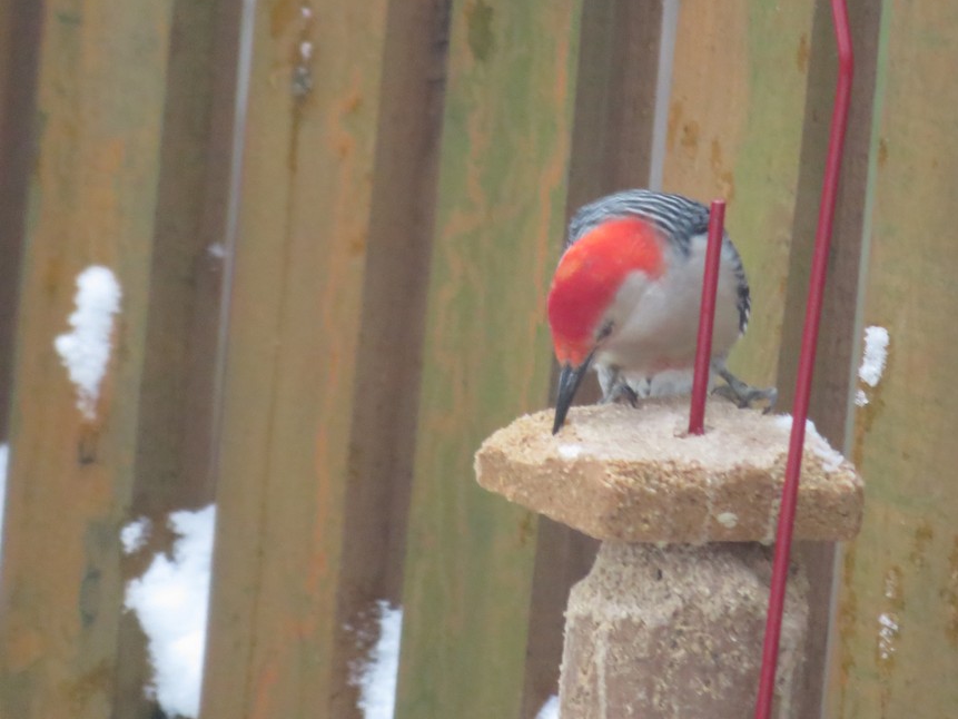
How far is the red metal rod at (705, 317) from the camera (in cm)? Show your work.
Edges: (719, 200), (695, 435)
Actual size ≈ 9.8 cm
Size in the image = √((719 - 695)² + (435 - 200)²) = 236 px
Focal length ≈ 13370 px
Distance from the camera = focal length · actual size / size in the image = 13370 · 9.8 / 236 = 555.2 cm
